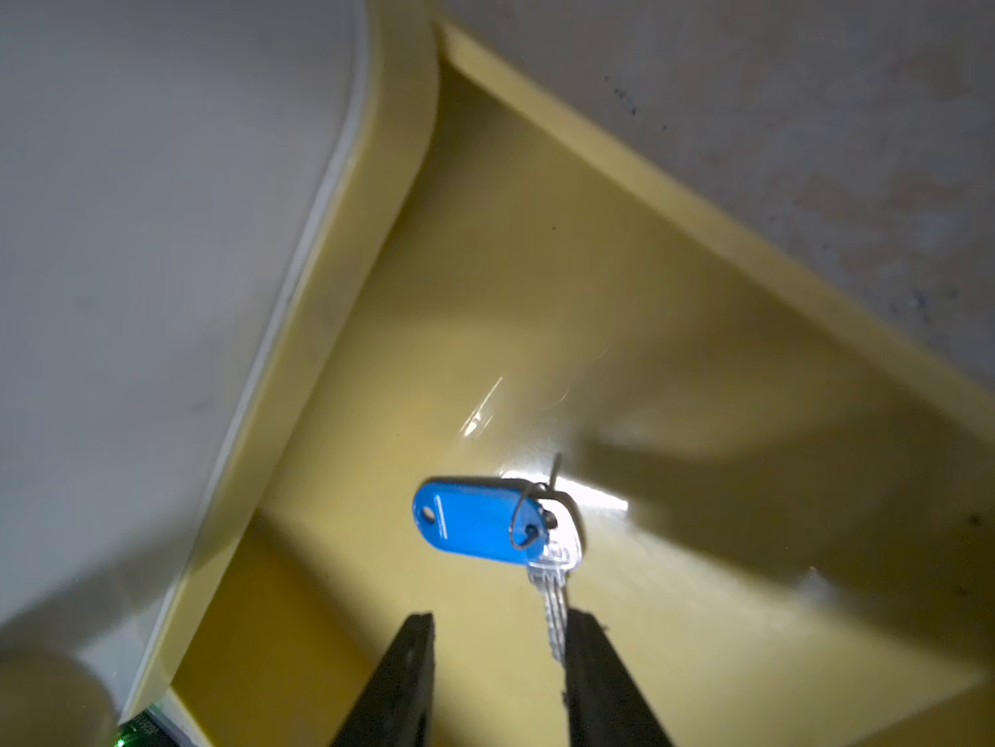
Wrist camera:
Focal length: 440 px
Can I get the width of the blue tag? -> roughly 2.3 centimeters
How far back from the lens is the blue tag? -> 13.7 centimeters, roughly.
